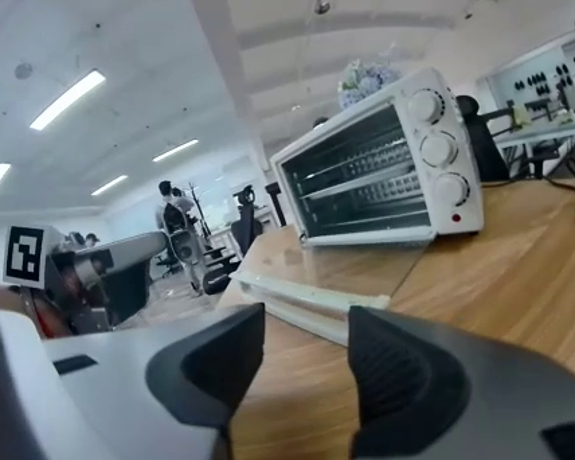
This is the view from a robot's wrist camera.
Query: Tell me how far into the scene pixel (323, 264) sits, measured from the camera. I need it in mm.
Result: 441mm.
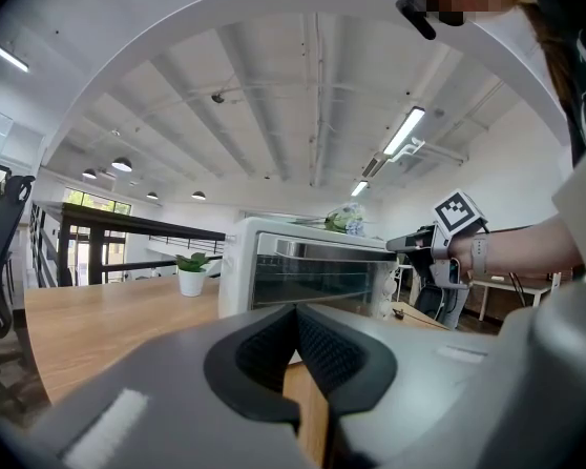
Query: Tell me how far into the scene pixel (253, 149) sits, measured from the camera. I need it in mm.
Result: 4558mm.
